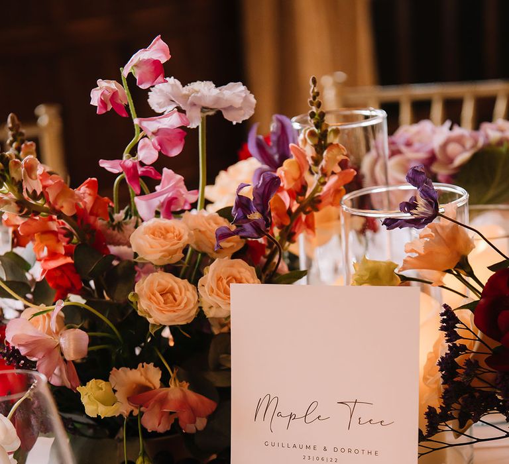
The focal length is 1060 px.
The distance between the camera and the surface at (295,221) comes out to 0.712m.
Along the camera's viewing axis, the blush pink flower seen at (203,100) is 0.649m out.
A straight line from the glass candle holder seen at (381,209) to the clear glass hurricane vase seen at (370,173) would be 0.125m long.
